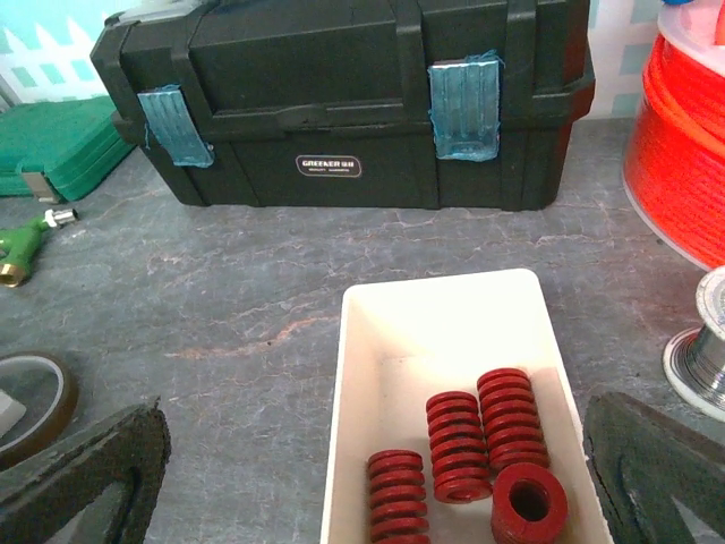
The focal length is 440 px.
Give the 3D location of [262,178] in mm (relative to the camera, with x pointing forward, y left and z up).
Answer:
(421, 93, 88)

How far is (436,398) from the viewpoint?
0.243 meters

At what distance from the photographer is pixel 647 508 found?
78mm

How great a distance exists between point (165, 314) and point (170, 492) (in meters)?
0.156

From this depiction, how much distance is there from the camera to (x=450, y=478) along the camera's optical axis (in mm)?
213

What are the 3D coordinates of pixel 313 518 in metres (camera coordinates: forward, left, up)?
(0.244, 0.026, -0.139)

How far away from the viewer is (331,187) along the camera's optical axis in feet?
1.344

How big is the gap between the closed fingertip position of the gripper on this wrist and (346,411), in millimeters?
125

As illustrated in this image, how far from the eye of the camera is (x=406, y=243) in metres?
0.381

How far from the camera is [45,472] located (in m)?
0.064

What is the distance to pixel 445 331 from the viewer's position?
0.276m

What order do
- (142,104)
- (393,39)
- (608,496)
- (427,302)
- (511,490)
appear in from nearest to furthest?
(608,496) → (511,490) → (427,302) → (393,39) → (142,104)

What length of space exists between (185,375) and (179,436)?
49mm

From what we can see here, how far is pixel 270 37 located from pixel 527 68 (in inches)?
7.05

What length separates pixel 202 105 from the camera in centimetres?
36.3

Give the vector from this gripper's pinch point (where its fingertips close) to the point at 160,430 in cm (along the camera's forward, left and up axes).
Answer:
(-0.1, 4.4, -0.2)

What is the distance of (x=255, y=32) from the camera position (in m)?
0.319

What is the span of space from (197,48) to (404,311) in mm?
255

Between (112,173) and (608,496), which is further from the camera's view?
(112,173)

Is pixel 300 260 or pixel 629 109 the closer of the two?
pixel 300 260

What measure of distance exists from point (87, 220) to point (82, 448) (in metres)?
0.528

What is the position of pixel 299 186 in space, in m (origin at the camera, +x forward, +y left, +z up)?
(0.418, 0.057, 0.079)

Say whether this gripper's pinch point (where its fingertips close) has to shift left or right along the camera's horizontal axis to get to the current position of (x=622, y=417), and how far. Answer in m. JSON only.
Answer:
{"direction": "right", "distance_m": 0.047}

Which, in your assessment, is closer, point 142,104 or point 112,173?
point 142,104

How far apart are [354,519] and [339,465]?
0.028 meters

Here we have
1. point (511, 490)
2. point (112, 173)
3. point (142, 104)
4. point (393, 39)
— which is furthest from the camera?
point (112, 173)

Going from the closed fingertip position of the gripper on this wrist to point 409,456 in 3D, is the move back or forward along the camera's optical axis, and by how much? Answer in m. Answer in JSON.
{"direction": "forward", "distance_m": 0.132}
